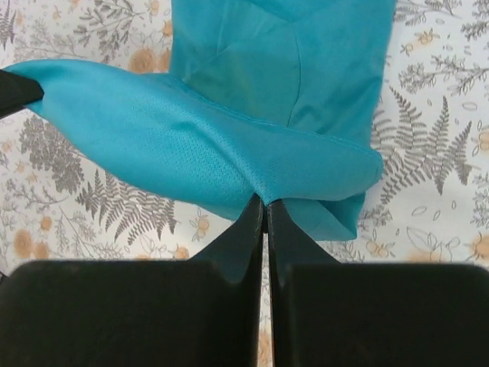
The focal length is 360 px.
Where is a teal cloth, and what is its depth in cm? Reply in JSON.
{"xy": [263, 103], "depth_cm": 34.0}
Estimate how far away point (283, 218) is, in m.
0.110
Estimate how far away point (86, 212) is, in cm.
43.7
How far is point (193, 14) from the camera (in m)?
0.378
